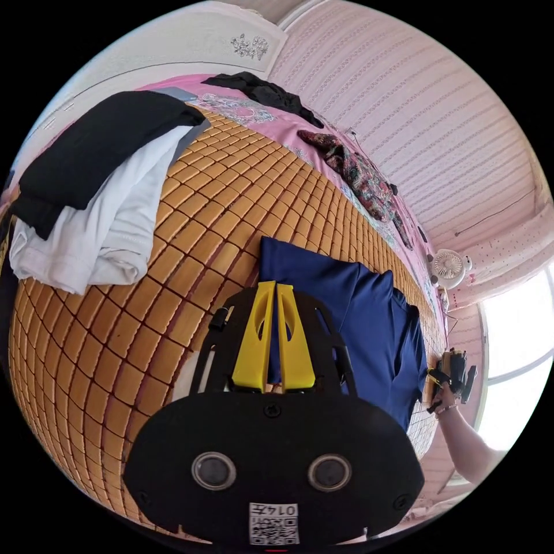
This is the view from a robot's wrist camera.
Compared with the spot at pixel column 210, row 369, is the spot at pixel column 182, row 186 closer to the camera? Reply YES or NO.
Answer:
NO
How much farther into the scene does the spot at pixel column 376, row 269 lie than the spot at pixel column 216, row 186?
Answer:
around 0.154 meters
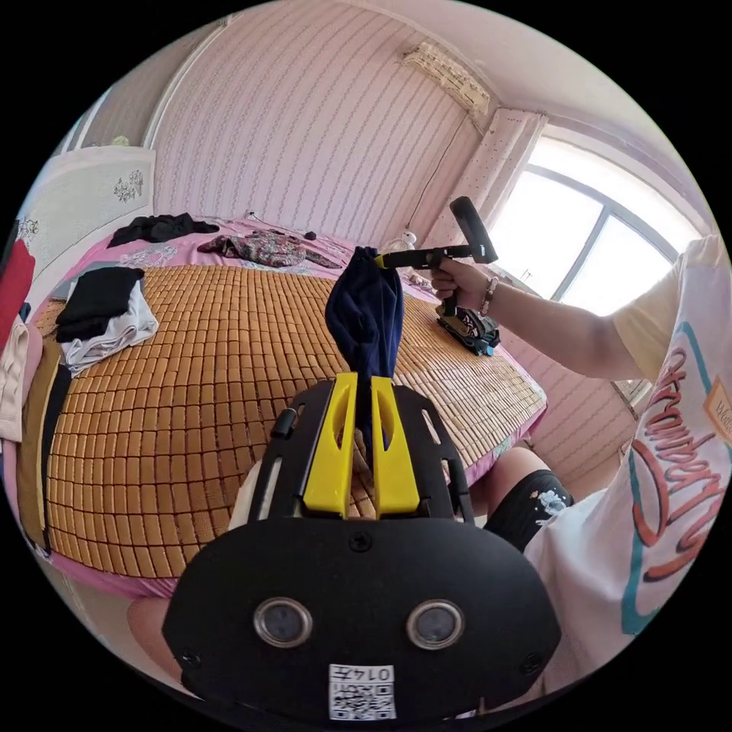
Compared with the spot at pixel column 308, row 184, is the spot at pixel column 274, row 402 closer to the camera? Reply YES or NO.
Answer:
YES
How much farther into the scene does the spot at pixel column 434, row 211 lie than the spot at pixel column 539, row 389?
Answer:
around 0.885 meters
